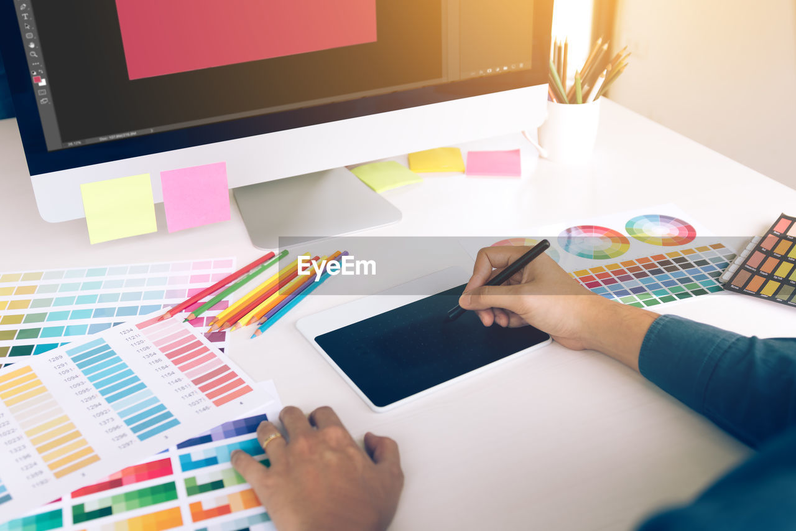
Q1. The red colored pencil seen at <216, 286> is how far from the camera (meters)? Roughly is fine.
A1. 1.03 m.

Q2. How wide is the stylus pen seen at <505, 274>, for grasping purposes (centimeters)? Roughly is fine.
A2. 1 cm.

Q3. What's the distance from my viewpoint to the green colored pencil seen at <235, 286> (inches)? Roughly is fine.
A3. 41 in.

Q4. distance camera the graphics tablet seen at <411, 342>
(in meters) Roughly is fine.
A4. 0.96 m.

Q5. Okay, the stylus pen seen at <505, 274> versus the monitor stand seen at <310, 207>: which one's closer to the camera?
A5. The stylus pen.

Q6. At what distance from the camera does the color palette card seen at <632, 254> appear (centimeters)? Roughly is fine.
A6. 109 cm.

